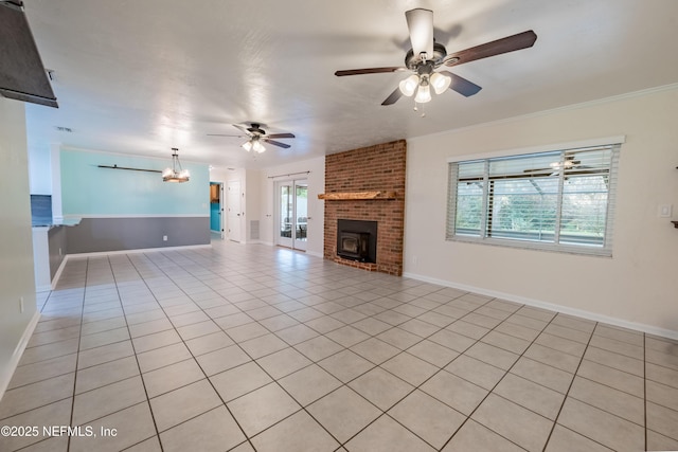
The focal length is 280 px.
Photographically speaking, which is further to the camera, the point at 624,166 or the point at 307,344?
the point at 624,166

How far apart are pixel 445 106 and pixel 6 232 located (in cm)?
418

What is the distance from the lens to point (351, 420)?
1642 millimetres

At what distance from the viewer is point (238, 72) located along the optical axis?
8.27ft

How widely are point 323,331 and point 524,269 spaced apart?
281cm

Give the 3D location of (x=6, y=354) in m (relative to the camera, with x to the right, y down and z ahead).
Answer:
(-2.34, 0.90, 1.94)

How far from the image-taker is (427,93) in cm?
205

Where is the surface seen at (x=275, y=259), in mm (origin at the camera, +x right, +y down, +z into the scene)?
(-1460, 785, 6383)

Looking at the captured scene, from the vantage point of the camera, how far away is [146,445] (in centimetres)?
143

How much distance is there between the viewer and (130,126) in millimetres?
4297

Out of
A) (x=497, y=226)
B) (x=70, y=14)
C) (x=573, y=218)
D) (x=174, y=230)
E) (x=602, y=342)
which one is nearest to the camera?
(x=70, y=14)

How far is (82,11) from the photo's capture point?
1763 millimetres

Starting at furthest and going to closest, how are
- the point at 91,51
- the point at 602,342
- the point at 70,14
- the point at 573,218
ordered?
the point at 573,218
the point at 602,342
the point at 91,51
the point at 70,14

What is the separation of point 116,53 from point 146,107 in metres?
1.35

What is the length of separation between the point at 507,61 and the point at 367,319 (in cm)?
275

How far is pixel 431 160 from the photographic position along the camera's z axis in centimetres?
461

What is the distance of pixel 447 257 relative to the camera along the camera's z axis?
175 inches

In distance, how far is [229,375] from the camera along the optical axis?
2043 mm

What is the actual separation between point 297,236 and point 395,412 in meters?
6.44

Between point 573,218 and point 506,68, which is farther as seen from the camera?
point 573,218

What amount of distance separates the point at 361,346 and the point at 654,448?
5.94ft

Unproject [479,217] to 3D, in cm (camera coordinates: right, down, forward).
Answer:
(213, -13, 419)

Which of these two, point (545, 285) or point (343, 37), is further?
point (545, 285)
